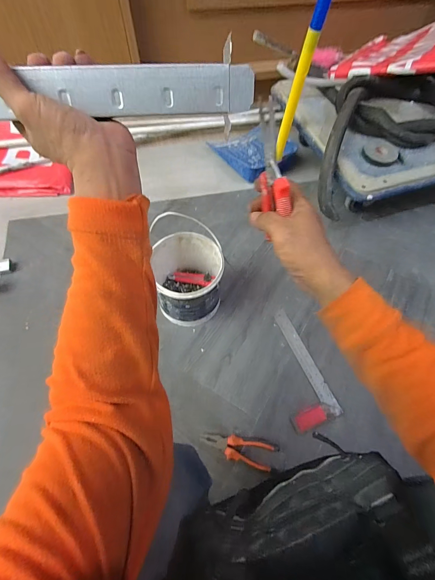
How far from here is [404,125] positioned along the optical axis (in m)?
0.845

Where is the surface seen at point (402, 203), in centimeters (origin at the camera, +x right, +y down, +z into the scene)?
(64.9, -30.2, 101.6)

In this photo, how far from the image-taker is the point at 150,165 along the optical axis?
1.114m

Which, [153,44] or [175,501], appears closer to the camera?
[175,501]

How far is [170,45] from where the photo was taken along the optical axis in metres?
1.060

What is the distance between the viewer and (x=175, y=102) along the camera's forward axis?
0.271 meters

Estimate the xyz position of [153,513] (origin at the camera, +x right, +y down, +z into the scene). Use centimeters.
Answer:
(-5.7, 20.0, 25.8)

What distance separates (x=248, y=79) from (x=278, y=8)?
1.054 metres

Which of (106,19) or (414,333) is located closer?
(414,333)

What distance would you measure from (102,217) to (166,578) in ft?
1.116

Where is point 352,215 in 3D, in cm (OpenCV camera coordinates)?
(47.0, -25.9, 100.4)

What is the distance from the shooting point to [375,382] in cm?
29.9

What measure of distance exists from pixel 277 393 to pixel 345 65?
109.9cm

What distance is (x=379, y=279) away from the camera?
0.878m

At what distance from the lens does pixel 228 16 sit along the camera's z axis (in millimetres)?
1019

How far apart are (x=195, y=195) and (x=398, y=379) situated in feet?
2.973

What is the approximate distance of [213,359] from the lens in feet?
2.512

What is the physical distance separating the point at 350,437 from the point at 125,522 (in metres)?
0.602

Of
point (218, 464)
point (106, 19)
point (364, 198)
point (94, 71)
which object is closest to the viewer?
point (94, 71)

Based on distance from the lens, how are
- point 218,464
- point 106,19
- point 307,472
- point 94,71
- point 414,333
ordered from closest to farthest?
1. point 94,71
2. point 414,333
3. point 307,472
4. point 218,464
5. point 106,19

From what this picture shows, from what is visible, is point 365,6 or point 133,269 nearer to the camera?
point 133,269

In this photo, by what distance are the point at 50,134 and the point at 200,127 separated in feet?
3.518

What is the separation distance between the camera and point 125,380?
288mm
